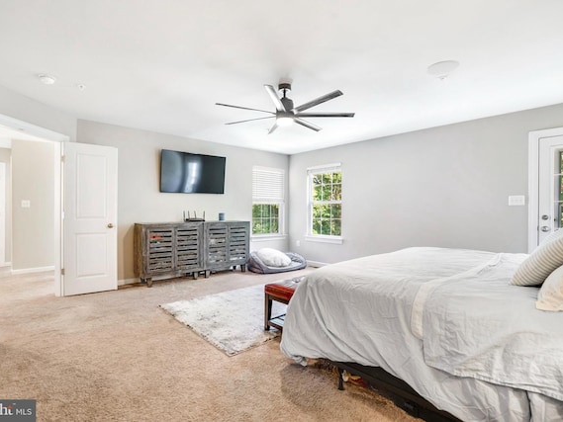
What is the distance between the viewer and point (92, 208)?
412 cm

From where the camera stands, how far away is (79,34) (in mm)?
2145

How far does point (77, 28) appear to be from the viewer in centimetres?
208

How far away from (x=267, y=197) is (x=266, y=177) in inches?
16.8

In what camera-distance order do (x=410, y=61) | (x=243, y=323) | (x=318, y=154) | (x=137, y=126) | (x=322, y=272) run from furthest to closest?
(x=318, y=154), (x=137, y=126), (x=243, y=323), (x=410, y=61), (x=322, y=272)

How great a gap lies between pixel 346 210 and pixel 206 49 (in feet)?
12.8

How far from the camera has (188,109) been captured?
147 inches

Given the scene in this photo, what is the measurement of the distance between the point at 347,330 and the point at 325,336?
0.64ft

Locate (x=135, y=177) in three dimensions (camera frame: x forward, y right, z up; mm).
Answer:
(4723, -2301, 528)

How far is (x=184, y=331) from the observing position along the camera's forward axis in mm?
2834

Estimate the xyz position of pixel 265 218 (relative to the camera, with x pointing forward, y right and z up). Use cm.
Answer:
(650, -34, -17)

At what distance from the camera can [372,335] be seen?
1.67 metres

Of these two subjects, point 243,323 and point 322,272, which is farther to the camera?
point 243,323

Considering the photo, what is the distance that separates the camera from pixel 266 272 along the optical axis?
5338 mm

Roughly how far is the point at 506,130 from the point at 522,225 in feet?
3.98

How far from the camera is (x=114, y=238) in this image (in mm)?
4290

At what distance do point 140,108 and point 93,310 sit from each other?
2459mm

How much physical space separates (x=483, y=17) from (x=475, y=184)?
265 centimetres

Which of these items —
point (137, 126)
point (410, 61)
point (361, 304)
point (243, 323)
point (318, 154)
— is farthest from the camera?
point (318, 154)

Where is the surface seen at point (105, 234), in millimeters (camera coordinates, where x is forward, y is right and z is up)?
(4220, -2471, -333)

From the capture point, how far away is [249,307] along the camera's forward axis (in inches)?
137

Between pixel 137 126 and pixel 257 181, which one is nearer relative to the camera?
pixel 137 126
